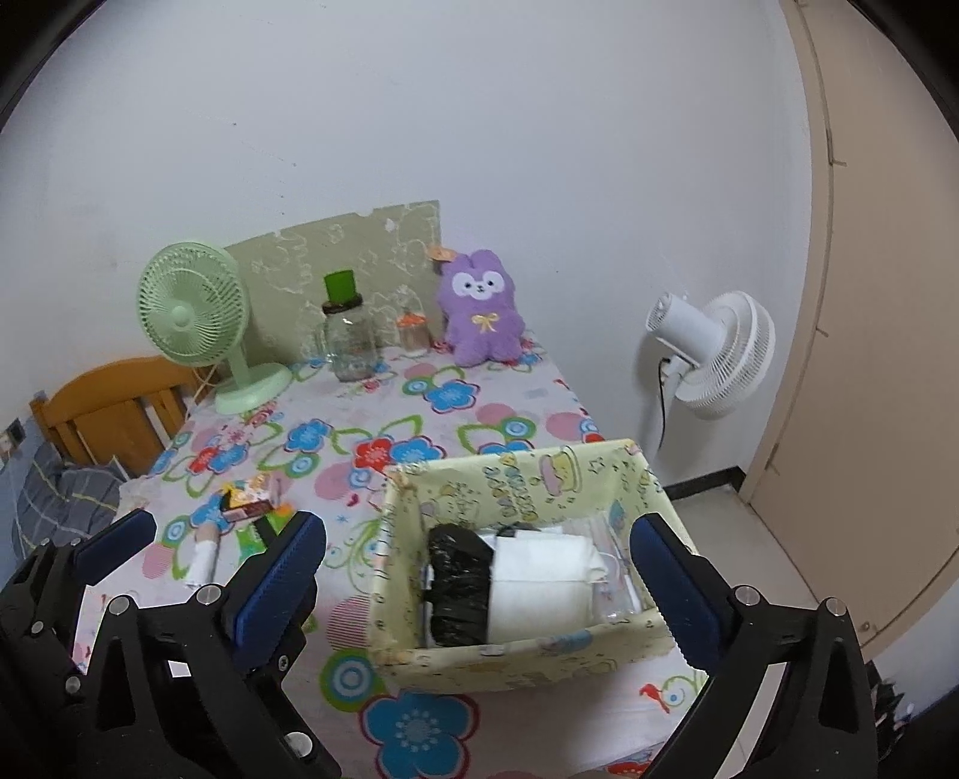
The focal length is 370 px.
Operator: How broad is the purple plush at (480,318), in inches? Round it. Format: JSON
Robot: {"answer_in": 5}
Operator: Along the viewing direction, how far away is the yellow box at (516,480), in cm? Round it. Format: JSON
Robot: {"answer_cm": 29}
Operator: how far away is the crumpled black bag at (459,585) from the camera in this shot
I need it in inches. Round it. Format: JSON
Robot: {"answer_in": 10}
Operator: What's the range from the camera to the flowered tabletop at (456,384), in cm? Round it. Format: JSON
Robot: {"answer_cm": 58}
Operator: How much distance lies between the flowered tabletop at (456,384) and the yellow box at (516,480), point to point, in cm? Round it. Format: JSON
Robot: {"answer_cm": 32}
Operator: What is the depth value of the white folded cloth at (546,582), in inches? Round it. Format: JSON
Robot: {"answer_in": 9}
